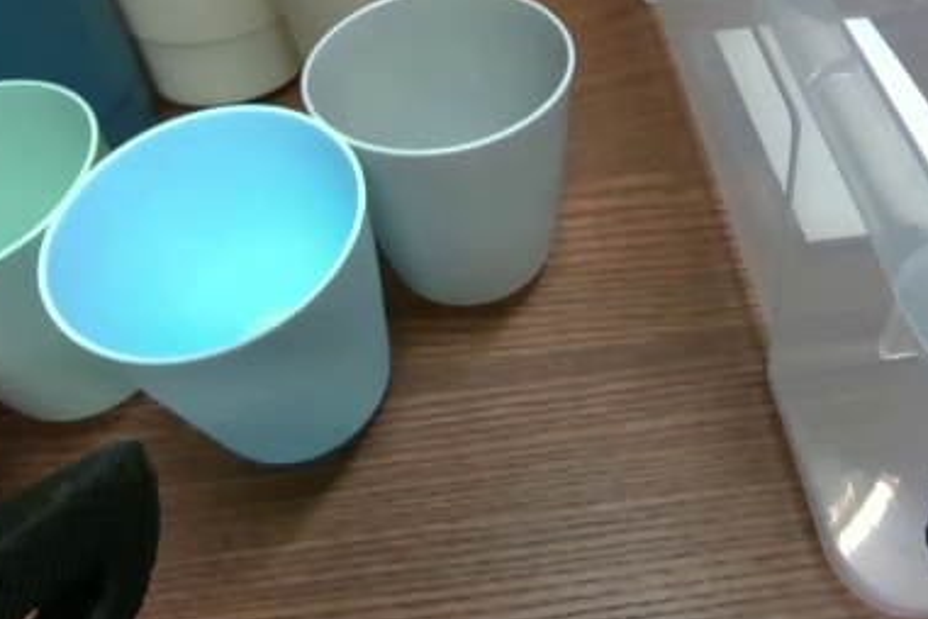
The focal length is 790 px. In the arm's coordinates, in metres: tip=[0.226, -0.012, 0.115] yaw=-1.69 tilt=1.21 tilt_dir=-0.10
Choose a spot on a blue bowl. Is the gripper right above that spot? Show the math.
Blue bowl: at (210, 274)
Spot straight below the gripper: below the picture
Offset right in the picture ≈ -0.104 m
Offset up in the picture ≈ 0.101 m
Picture right, in the arm's axes = (cos(yaw), sin(yaw)) = (cos(-1.69), sin(-1.69)) = (-0.119, -0.993)
Picture up, in the arm's axes = (-sin(yaw), cos(yaw)) = (0.993, -0.119)
Move = offset right · picture right + offset up · picture up = -0.104 · (-0.119, -0.993) + 0.101 · (0.993, -0.119) = (0.113, 0.091) m
Target = tip + move = (0.226, -0.012) + (0.113, 0.091) = (0.339, 0.079) m
Distance to move = √(0.113² + 0.091²) = 0.145 m
Lined up (within 0.02 m)? 0.145 ≥ 0.02, so no
